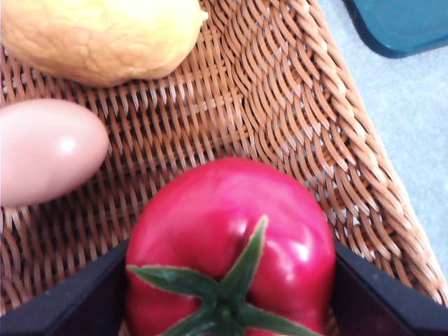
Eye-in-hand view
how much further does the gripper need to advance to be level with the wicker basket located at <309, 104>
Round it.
Roughly 4 centimetres
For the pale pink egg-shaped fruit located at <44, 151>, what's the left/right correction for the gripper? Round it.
8 centimetres left
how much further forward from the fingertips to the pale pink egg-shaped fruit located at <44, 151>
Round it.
Roughly 2 centimetres
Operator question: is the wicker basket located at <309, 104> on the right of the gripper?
Yes
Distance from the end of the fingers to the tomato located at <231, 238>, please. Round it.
Roughly 4 centimetres
